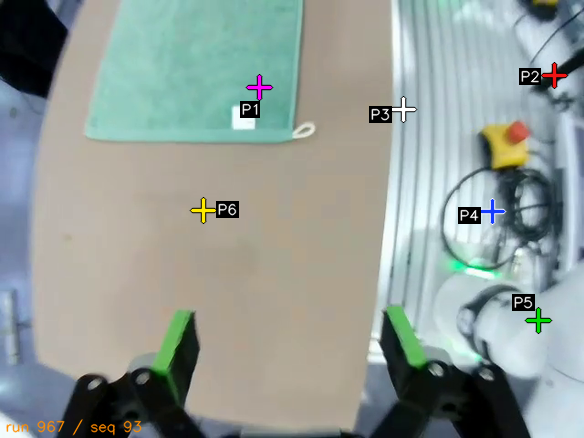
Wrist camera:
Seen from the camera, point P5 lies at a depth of 288 mm.
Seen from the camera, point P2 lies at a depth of 424 mm.
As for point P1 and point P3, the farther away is point P3.
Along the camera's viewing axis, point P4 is 554 mm out.
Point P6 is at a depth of 450 mm.
